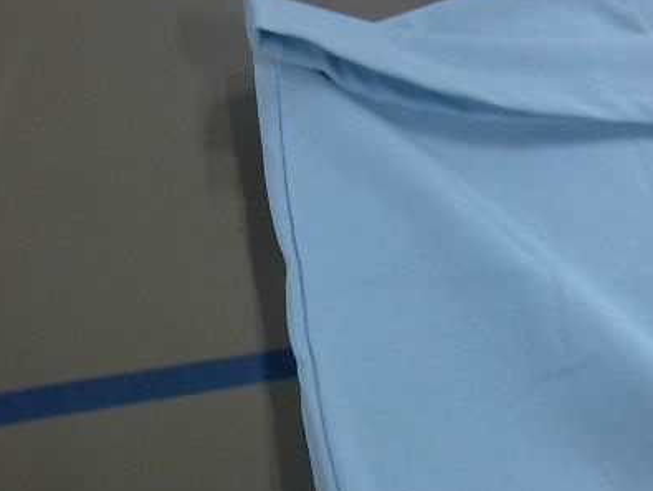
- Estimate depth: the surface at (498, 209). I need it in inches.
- approx. 10.7 in
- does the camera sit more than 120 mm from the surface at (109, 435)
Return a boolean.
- true
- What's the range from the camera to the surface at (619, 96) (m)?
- approx. 0.304 m
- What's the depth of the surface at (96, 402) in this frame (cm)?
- approx. 22.4 cm
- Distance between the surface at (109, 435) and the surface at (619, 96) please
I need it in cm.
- approx. 22.5 cm
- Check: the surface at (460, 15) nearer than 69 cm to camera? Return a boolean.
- true
